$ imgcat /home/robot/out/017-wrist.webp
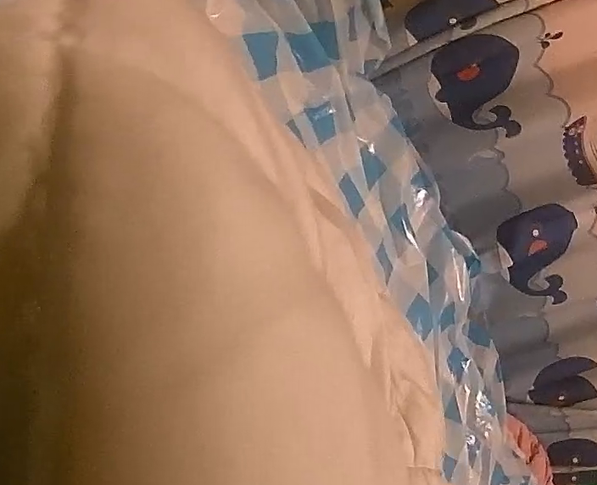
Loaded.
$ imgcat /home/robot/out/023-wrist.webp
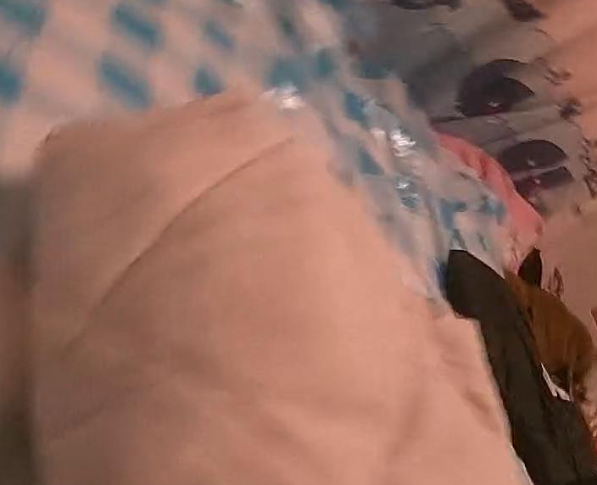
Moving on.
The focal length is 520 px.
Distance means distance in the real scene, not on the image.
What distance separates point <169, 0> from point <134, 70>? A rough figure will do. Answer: 9 inches.
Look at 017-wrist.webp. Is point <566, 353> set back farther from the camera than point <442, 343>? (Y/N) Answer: Y.
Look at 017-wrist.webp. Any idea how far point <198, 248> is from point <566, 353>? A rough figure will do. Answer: 58 inches.
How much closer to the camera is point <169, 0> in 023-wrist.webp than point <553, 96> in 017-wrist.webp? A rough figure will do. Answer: 20 inches.
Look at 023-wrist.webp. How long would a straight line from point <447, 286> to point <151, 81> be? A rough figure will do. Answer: 25 inches.
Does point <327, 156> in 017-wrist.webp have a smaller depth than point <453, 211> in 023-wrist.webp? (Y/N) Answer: Y.
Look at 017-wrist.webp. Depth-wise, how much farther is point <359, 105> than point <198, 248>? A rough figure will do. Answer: 27 inches.
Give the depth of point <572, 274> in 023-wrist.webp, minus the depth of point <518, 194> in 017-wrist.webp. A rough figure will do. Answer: 23 inches.
